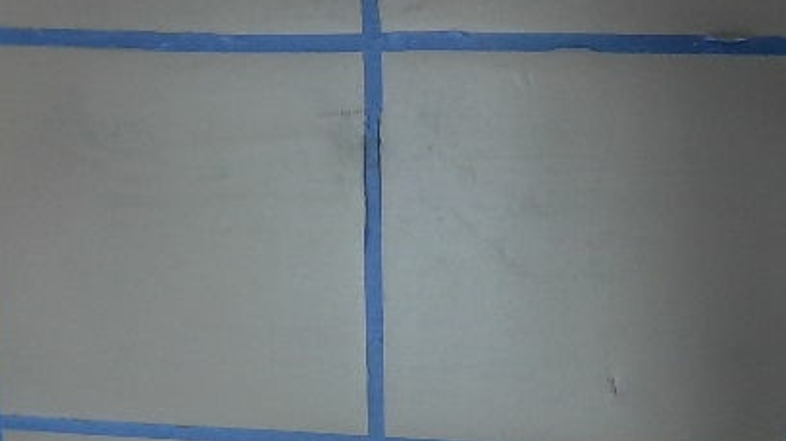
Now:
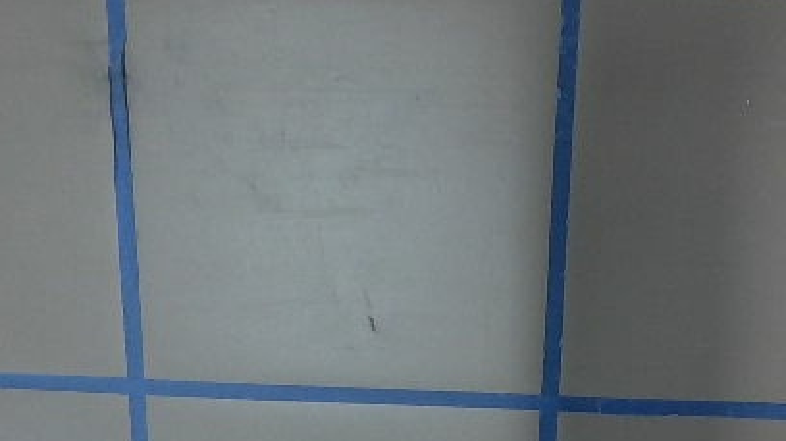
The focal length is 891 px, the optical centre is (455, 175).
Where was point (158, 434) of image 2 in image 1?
out of view
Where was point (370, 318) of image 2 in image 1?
[612, 380]
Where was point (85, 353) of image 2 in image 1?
[327, 411]
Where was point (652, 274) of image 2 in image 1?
out of view
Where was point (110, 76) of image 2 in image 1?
[365, 143]
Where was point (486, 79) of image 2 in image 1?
[740, 146]
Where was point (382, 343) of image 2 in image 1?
[622, 405]
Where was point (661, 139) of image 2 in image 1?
out of view
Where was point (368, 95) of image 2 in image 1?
[620, 162]
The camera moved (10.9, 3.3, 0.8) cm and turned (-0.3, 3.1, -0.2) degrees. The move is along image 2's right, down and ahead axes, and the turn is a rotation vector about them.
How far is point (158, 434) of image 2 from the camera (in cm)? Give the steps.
In image 1: out of view, so can't triangulate
Depth by eye ≈ 52.5 cm
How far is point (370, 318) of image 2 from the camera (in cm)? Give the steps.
In image 1: (612, 380)
Lens distortion: small
With the camera's turn undone = (612, 380) rotated by (0.3, -3.1, 0.2) degrees = (562, 374)
Shift in x = 562 - 370 = 192 px
Pixels from centre = 562 - 455 = 107 px
Depth = (focal length × move right - pixels from centre × move ahead) / shift = (891 × 10.9 - 107 × 0.8) / 192 = (9711.9 - 85.6) / 192 = 9626.3 / 192 = 50.1 cm
